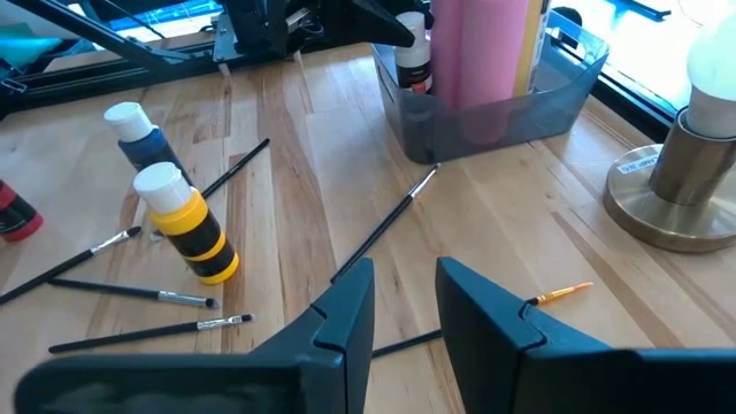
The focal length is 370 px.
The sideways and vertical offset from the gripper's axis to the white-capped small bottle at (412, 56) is 21 millimeters to the right and 65 millimeters up.
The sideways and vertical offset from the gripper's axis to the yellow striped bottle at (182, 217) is 135 millimeters to the left and 34 millimeters down.
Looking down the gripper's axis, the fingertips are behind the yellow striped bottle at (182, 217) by 125 millimeters.
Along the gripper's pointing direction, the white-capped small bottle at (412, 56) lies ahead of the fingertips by 262 millimeters.
